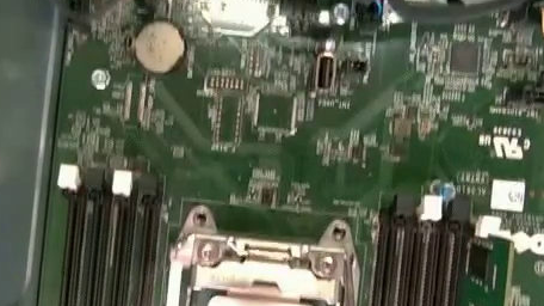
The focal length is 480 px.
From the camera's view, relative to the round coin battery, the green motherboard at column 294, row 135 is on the right.
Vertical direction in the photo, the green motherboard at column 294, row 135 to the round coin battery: up.
